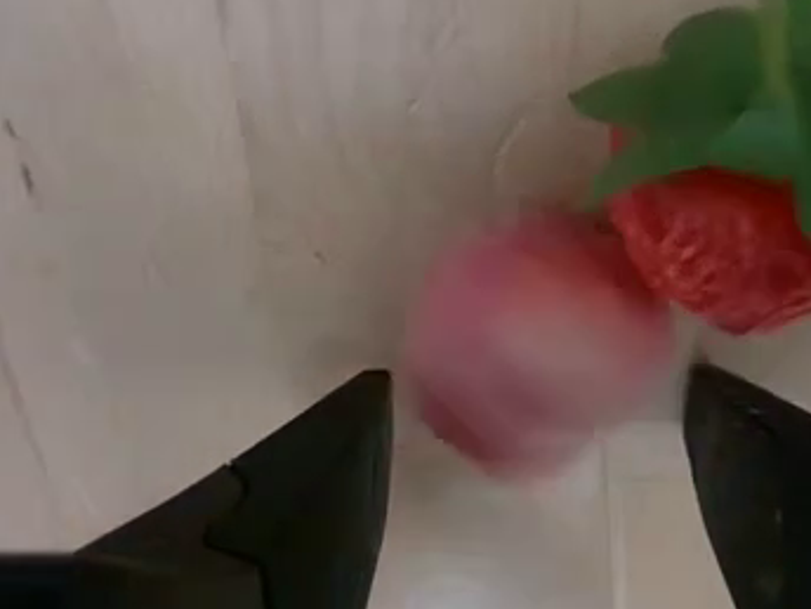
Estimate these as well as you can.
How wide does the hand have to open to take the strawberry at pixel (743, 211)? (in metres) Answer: My estimate is 0.016 metres.
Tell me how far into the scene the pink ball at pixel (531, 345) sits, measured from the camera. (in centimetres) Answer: Around 9.0 centimetres.
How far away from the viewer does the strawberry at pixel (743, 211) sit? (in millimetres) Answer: Roughly 74 millimetres.
